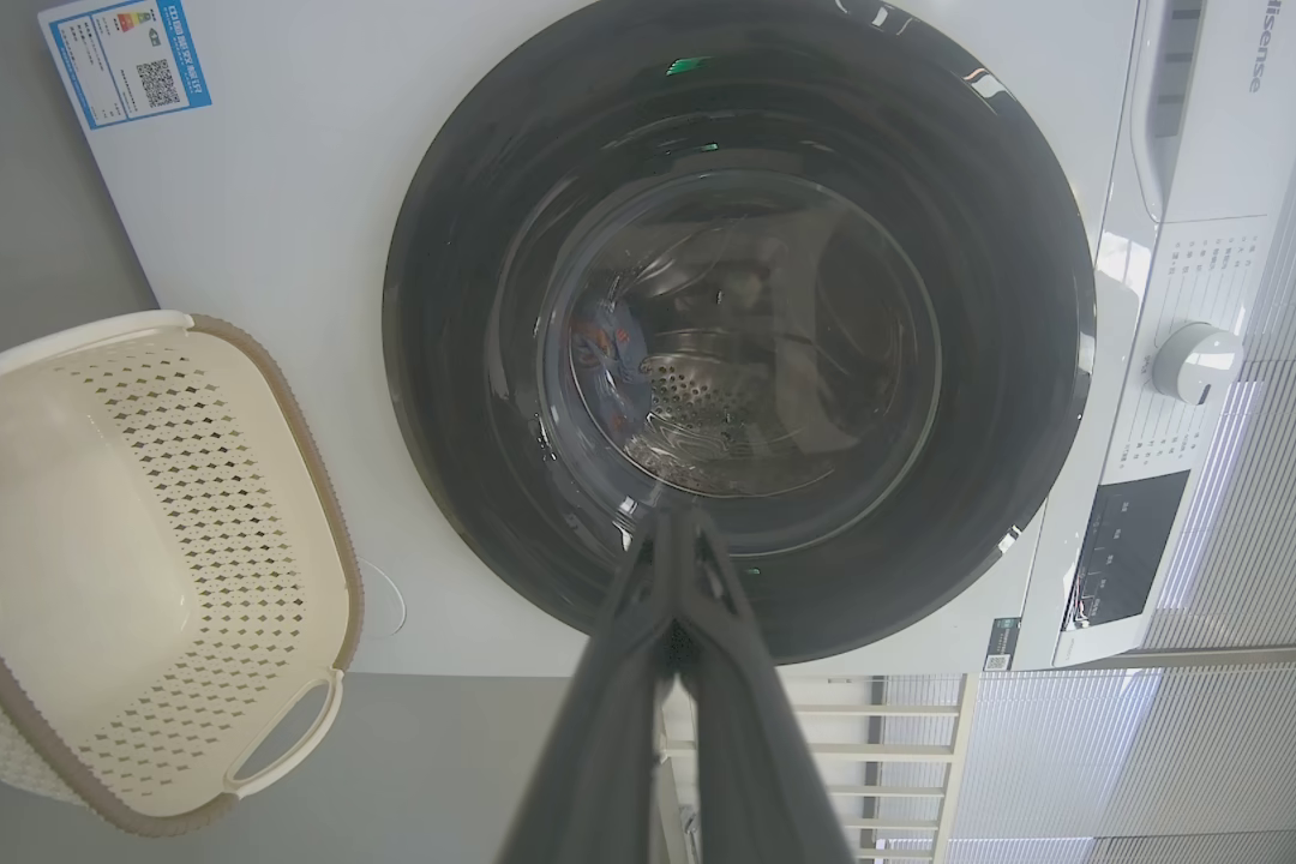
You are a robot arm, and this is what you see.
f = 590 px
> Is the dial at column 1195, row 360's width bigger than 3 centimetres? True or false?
True
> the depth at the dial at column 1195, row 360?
It's roughly 39.6 centimetres from the lens.
